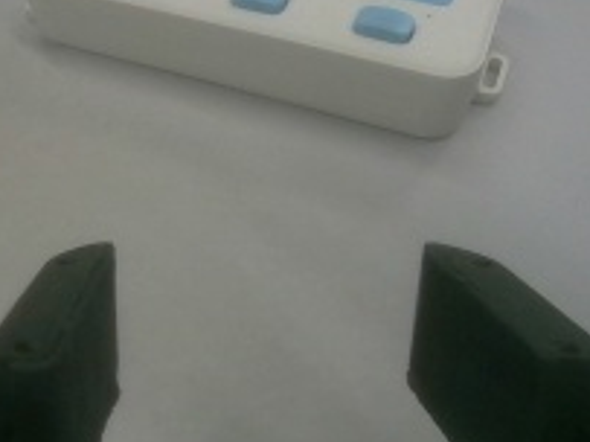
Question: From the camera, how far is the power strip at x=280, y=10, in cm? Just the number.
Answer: 21.1

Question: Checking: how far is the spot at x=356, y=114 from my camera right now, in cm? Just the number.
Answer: 21.9

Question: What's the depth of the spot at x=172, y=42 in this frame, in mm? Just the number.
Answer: 220

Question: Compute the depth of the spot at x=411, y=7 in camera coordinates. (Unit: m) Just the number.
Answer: 0.214

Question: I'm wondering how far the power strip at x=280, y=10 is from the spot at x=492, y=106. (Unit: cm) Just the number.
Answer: 8.2

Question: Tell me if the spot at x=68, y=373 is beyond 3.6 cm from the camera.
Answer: Yes.

